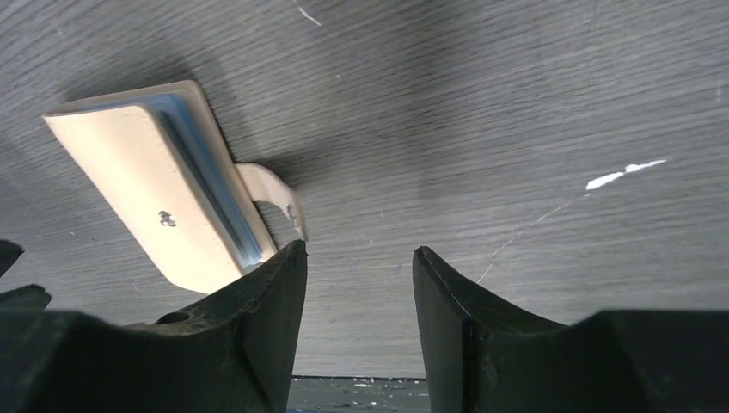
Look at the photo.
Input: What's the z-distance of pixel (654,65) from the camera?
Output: 117 mm
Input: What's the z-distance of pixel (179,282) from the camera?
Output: 204 mm
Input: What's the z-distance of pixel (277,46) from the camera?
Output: 138 mm
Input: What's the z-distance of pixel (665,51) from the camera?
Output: 114 mm
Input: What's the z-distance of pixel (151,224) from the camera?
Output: 176 mm
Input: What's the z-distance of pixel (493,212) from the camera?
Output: 165 mm
